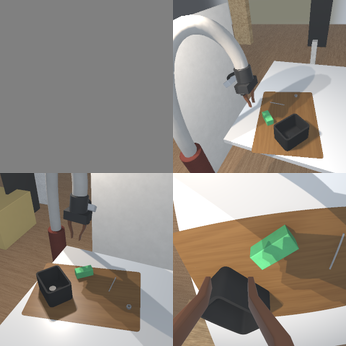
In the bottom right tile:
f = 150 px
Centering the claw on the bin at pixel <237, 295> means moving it 0.3 centimetres to the right and 10.9 centimetres down.
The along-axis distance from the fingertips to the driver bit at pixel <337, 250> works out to 12.8 centimetres.
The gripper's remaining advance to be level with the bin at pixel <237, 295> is 10.0 centimetres.
